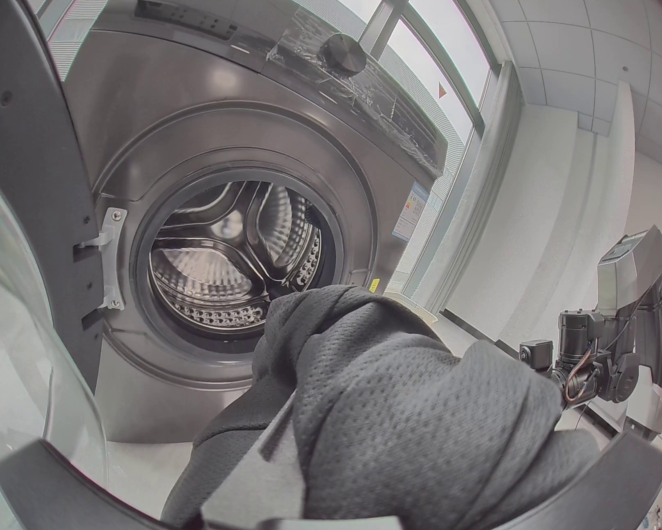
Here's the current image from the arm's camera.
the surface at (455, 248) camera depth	1724 millimeters.
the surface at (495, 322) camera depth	1827 millimeters.
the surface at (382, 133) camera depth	285 millimeters.
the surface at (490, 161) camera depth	1559 millimeters.
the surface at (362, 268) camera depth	400 millimeters.
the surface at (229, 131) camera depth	199 millimeters.
